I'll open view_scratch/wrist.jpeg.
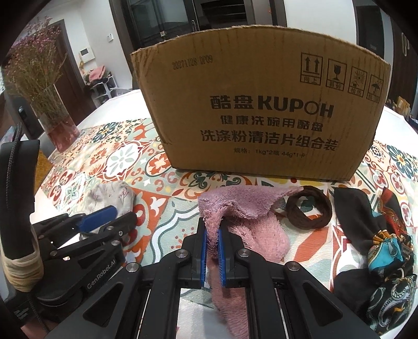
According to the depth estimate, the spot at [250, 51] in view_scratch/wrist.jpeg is 82 mm from the camera.
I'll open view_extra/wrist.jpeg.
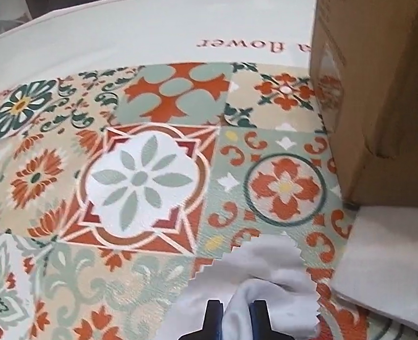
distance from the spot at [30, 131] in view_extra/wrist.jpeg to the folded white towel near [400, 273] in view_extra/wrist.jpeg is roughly 311 mm
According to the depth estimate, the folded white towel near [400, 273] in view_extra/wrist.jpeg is 131 mm from the camera.
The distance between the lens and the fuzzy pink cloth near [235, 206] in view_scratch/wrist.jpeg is 116 mm.
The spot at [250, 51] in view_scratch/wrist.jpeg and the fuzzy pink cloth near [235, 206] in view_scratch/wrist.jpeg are 113 mm apart.
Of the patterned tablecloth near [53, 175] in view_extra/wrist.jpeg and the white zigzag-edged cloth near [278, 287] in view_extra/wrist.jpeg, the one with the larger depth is the patterned tablecloth.
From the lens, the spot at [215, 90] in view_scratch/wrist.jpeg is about 112 mm away.
